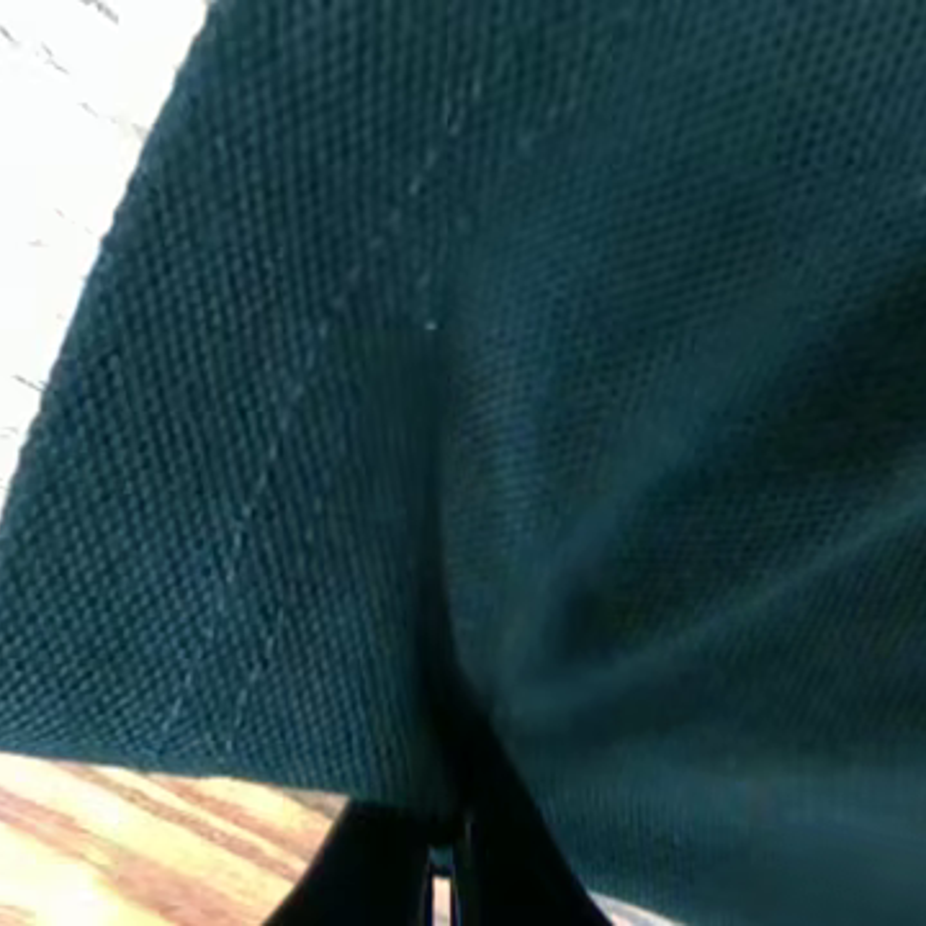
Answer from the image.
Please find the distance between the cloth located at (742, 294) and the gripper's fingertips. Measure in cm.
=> 6.0cm
